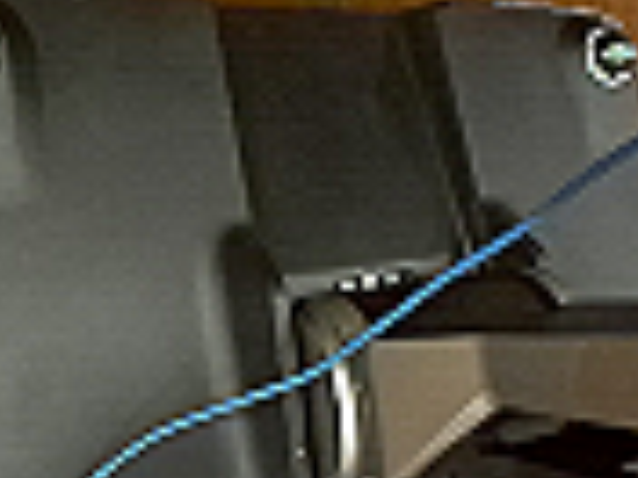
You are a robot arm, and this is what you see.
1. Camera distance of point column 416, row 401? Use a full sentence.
The range from the camera to point column 416, row 401 is 31.5 cm.
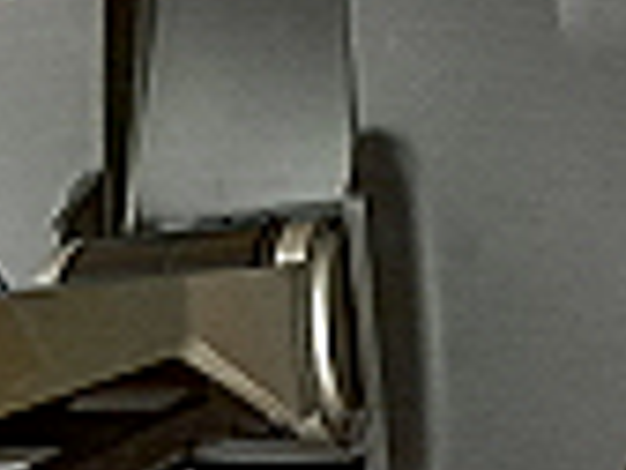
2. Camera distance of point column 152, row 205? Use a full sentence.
The range from the camera to point column 152, row 205 is 50.8 cm.
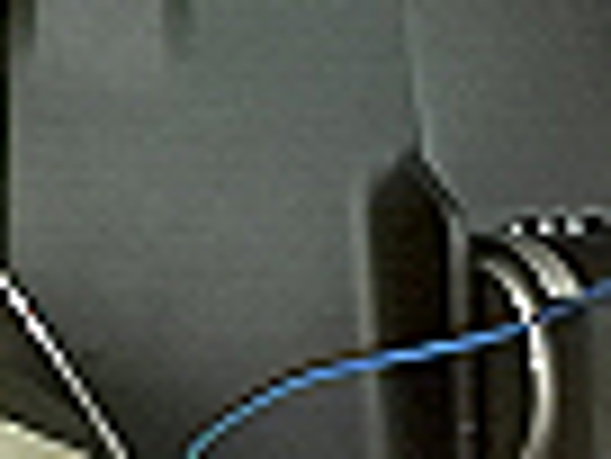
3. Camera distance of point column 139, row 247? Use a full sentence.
The range from the camera to point column 139, row 247 is 41.1 cm.
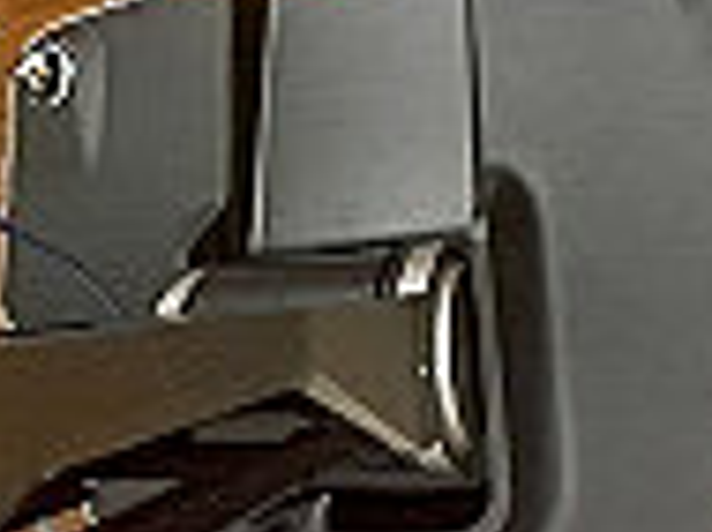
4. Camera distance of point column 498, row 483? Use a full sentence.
The range from the camera to point column 498, row 483 is 38.3 cm.
